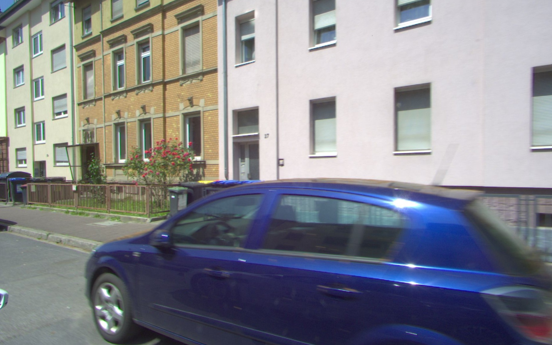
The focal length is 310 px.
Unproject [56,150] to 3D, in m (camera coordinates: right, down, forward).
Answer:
(-13.51, -1.31, 18.96)

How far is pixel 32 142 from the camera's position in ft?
68.2

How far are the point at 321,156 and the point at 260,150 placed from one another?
216 cm

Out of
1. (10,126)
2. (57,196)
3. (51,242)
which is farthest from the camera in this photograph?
(10,126)

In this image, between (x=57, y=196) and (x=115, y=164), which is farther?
(x=115, y=164)

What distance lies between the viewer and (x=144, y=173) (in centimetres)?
1102

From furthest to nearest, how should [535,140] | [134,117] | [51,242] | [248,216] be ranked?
[134,117] > [51,242] > [535,140] > [248,216]

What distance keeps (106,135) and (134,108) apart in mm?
2666

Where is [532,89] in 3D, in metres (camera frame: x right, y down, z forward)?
(5.39, -1.67, 6.39)

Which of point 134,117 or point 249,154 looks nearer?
point 249,154

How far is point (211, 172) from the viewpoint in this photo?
11.6m

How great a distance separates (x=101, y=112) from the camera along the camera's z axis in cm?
1587

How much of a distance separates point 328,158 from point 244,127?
3.65 meters

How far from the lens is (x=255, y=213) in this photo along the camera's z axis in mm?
3641

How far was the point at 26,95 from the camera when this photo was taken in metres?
21.2

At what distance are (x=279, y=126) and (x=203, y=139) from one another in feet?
11.5

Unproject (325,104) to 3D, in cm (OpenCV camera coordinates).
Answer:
(150, -199, 937)

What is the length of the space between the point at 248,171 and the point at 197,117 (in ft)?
10.9

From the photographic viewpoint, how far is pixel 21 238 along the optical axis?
7.49 meters

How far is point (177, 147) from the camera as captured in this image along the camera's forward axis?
1126cm

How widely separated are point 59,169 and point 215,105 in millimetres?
13146

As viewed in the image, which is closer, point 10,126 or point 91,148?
point 91,148

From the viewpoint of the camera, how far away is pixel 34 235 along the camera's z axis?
26.1ft
